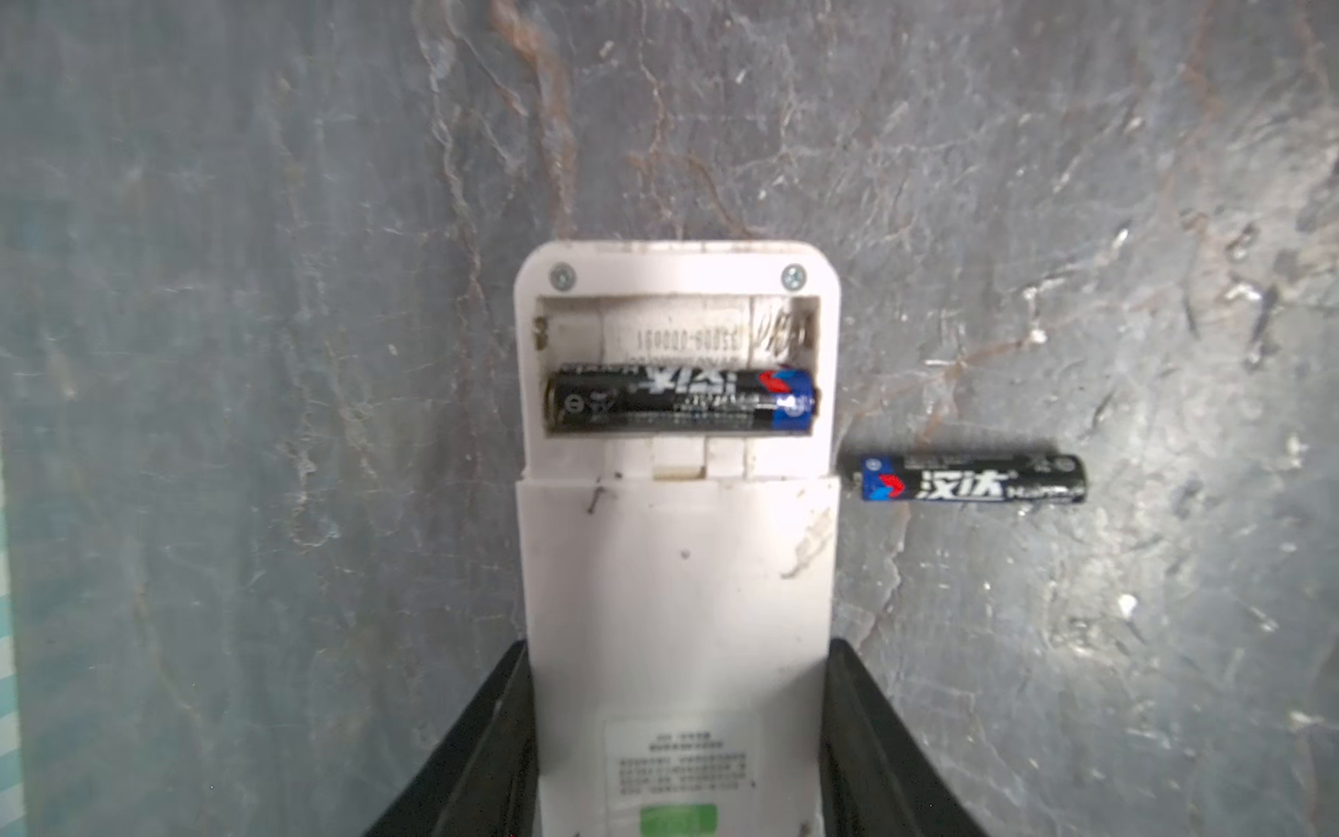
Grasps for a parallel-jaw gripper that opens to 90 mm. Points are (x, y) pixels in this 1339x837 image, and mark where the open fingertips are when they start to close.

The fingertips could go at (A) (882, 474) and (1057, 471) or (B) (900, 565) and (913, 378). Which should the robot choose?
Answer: B

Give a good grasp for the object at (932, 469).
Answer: [[954, 547], [964, 402]]

